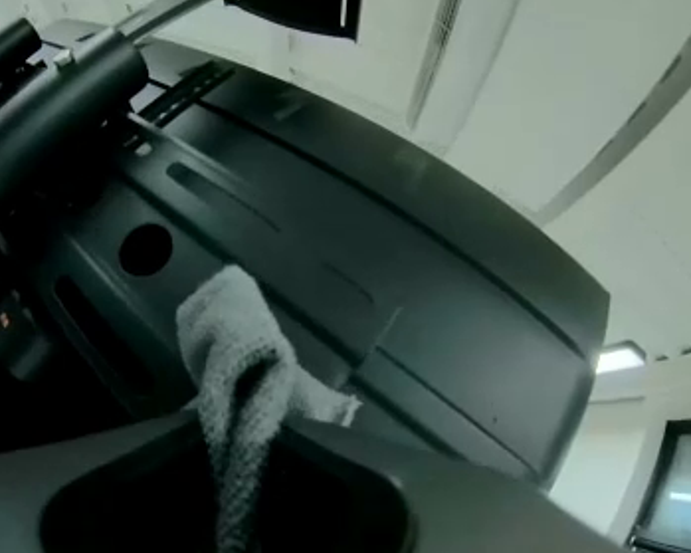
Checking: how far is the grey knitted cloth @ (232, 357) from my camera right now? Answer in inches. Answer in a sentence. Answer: The grey knitted cloth @ (232, 357) has a depth from the camera of 3.3 in.
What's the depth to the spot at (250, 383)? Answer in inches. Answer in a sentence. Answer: Seen from the camera, the spot at (250, 383) lies at a depth of 3.4 in.
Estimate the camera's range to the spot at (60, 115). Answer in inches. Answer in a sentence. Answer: The spot at (60, 115) appears at a camera distance of 4.1 in.
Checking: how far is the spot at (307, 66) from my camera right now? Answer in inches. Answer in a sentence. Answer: By my estimate, the spot at (307, 66) is 64.3 in from the camera.
